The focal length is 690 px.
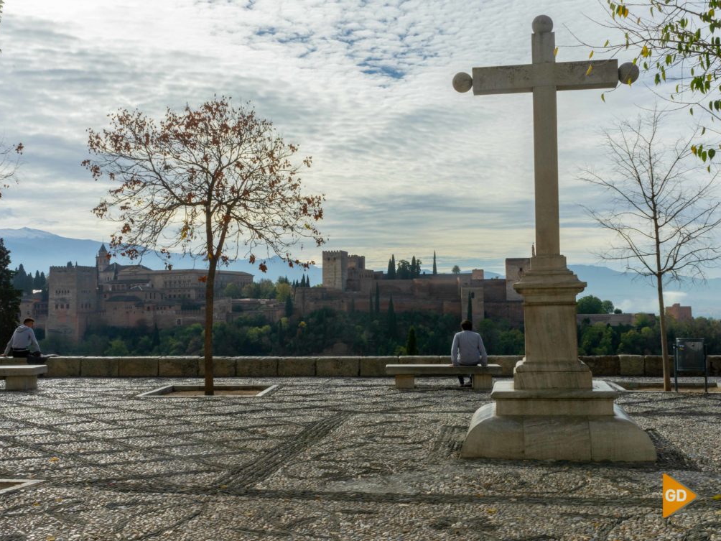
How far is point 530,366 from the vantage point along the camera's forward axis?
5623mm

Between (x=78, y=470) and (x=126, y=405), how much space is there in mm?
3901

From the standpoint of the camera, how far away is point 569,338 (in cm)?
558

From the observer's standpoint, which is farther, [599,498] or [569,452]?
[569,452]

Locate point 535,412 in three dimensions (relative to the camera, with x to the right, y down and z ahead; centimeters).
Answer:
(138, 112, 548)

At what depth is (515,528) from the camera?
3604mm

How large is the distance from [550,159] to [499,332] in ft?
245

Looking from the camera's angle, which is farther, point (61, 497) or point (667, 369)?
point (667, 369)

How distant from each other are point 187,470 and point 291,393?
5206mm

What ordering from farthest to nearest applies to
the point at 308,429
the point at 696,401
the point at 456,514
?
the point at 696,401, the point at 308,429, the point at 456,514

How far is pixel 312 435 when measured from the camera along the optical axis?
6.43m

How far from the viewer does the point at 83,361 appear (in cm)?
1363

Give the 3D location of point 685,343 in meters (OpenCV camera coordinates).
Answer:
(4.62, 1.04, 9.86)

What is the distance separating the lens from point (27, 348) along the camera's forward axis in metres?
12.9

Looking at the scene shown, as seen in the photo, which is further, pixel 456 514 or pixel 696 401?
pixel 696 401

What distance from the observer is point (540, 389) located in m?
5.57

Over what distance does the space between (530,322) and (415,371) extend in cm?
490

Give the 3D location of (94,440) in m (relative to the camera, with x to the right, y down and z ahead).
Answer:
(-2.40, 1.53, 6.24)

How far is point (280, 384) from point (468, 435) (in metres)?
6.49

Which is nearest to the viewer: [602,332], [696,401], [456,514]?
[456,514]

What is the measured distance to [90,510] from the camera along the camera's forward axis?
4.02 m

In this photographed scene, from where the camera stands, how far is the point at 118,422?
288 inches

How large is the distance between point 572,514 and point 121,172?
28.7 feet
